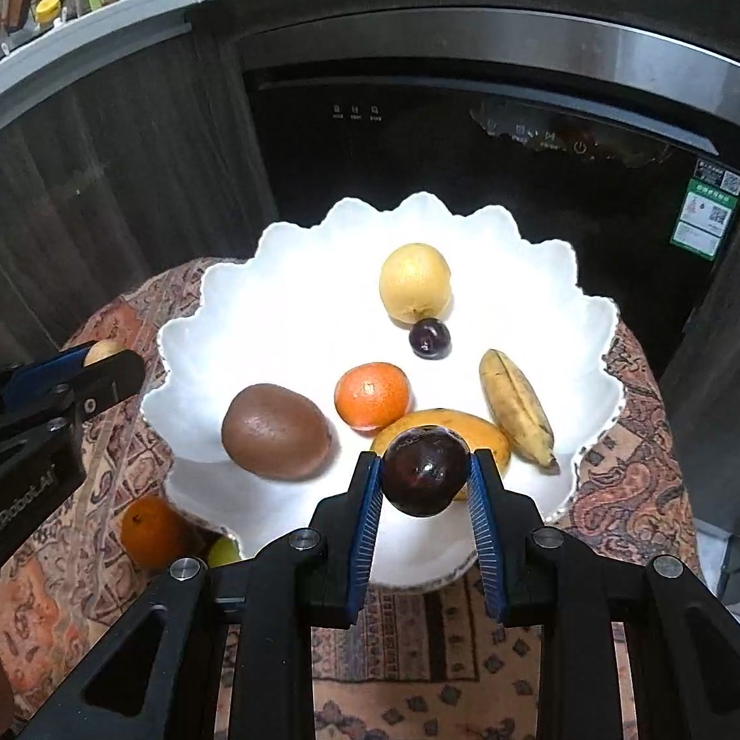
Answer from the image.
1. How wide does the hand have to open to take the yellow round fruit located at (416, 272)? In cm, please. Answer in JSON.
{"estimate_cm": 5}
